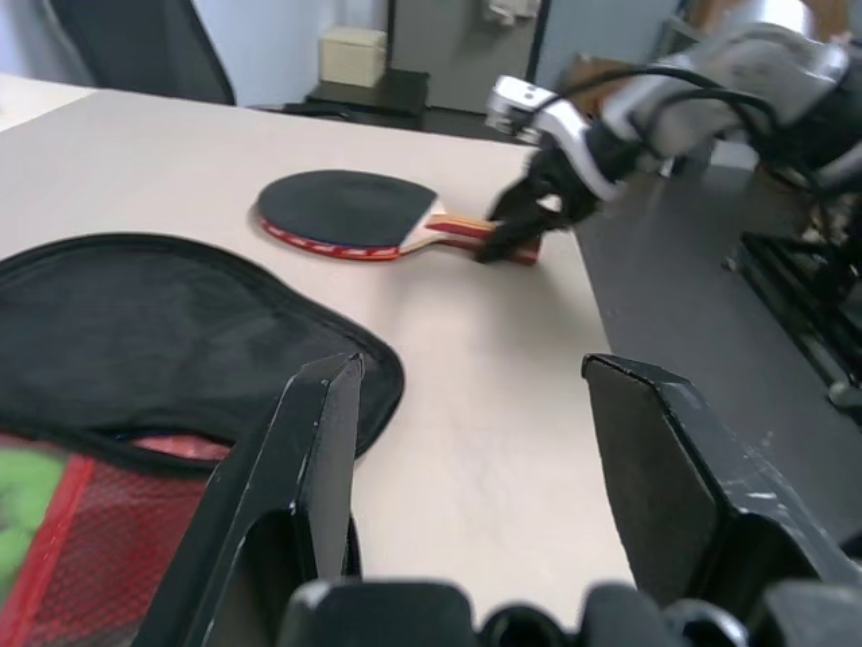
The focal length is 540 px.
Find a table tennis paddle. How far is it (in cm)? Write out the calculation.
Location: (342, 214)
Endpoints: (257, 201), (486, 234)
Size in pixels = √((486 − 257)² + (234 − 201)²) = 231 px
Physical size ≈ 20.3 cm
Depth = focal length × physical size / size in pixels = 540 × 20.3 / 231 = 47.5 cm
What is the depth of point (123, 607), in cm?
19.0
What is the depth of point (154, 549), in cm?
20.8
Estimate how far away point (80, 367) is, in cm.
28.1
